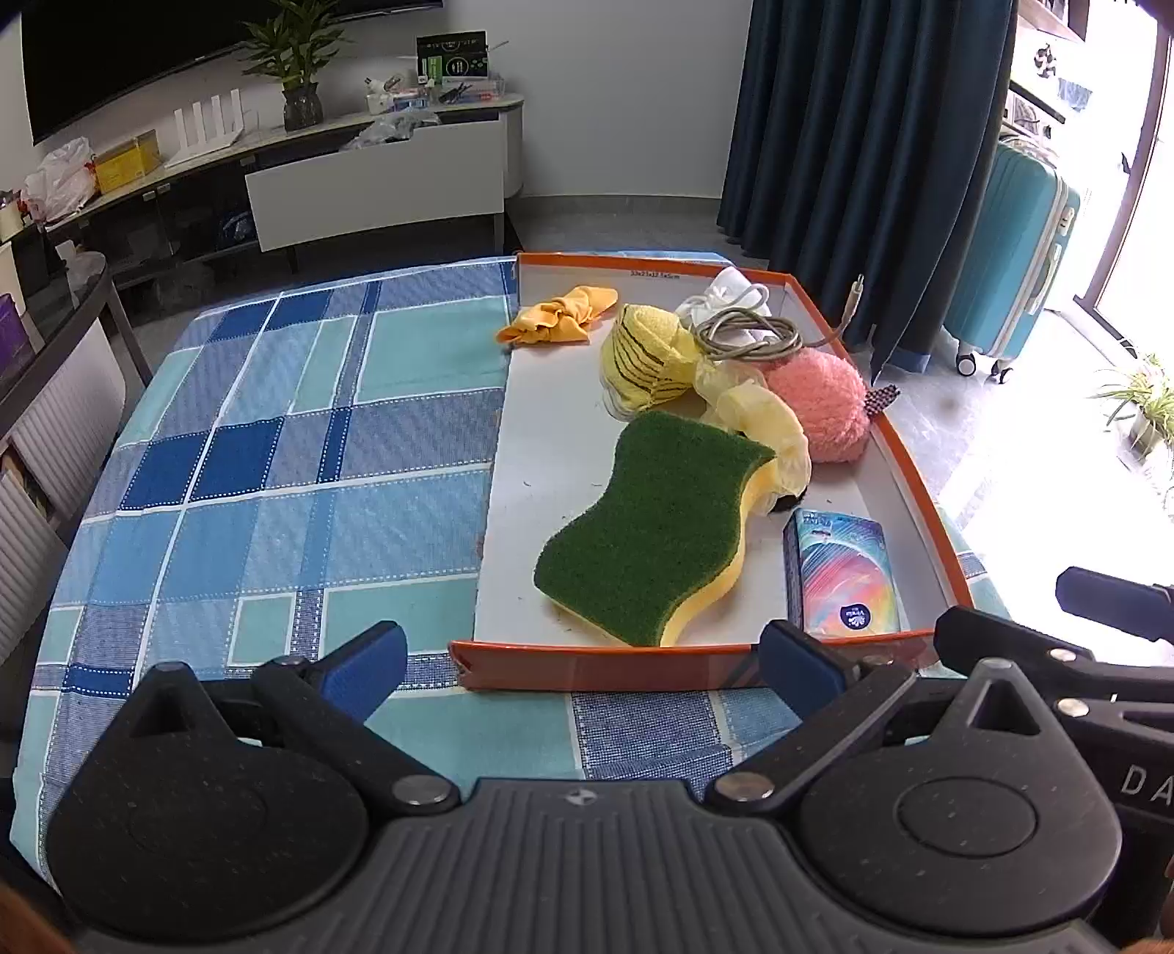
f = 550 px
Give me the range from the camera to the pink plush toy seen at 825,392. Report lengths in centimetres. The pink plush toy seen at 825,392 sits about 28.1 cm away.
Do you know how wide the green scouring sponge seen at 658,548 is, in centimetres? Close to 6.9 cm.
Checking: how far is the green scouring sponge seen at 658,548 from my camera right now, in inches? 8.8 in, roughly.
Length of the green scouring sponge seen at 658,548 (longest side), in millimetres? Maybe 102 mm.
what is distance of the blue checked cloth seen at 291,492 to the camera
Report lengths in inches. The blue checked cloth seen at 291,492 sits about 11.6 in away.
